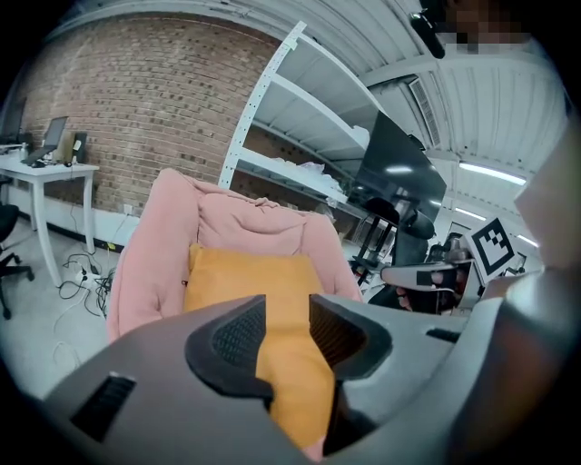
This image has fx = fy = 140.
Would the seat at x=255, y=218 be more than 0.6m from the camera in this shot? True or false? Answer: False
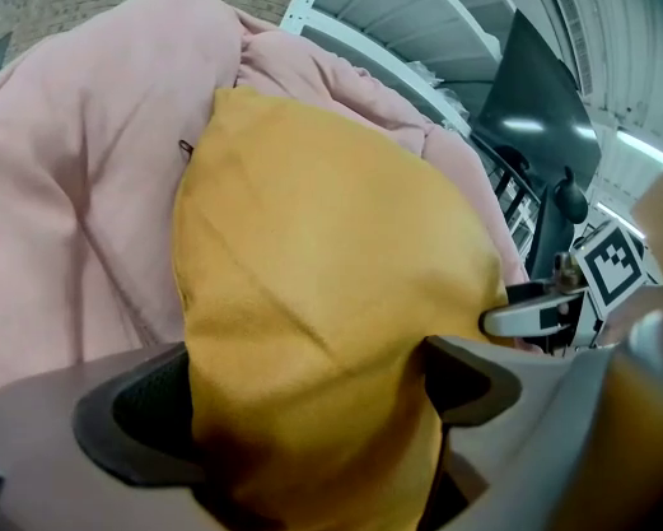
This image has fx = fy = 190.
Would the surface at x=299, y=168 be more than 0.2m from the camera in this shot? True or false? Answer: False
